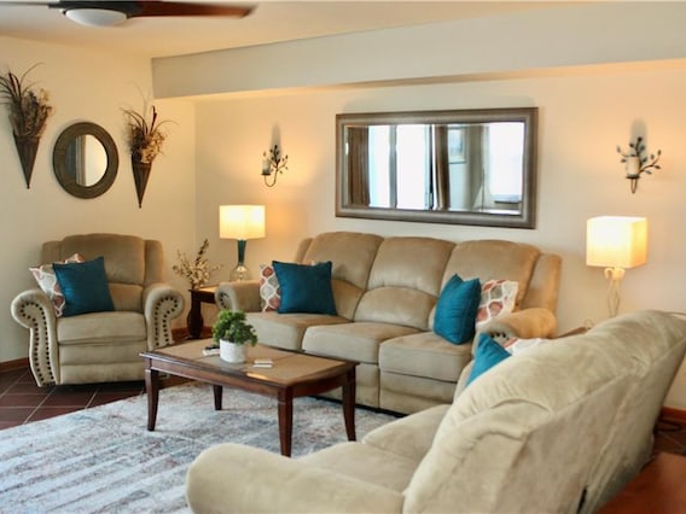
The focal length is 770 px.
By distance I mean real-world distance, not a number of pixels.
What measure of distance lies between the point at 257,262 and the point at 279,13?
2.55m

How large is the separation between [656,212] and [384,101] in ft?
6.95

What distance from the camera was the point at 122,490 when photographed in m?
3.48

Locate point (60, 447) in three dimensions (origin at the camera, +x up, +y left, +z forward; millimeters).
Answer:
(-998, 1480, 4037)

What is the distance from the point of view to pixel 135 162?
21.5ft

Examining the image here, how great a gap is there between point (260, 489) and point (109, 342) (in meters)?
3.41

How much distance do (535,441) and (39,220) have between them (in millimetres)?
5110

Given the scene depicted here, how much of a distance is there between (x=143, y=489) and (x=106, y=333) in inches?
74.1

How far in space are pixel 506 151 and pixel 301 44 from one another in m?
1.74

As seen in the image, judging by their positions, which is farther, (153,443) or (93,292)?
(93,292)

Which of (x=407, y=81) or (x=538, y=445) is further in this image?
(x=407, y=81)

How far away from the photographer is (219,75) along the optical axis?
6334mm

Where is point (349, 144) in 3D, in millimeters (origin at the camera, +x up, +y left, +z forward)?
(877, -51, 5993)

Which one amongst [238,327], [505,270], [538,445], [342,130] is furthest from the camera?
[342,130]

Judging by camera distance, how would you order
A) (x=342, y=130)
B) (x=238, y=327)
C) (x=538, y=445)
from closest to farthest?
(x=538, y=445), (x=238, y=327), (x=342, y=130)

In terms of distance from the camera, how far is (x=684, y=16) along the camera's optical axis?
415cm

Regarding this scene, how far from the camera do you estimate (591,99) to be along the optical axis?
16.0ft

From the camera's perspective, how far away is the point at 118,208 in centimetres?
652

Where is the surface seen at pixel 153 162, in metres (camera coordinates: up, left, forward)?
(0.83, 1.65, 6.73)

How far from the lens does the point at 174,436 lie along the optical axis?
4253 mm

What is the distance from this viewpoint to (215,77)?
6358mm

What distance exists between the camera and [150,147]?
6.57 meters

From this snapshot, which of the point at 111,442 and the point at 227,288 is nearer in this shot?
the point at 111,442
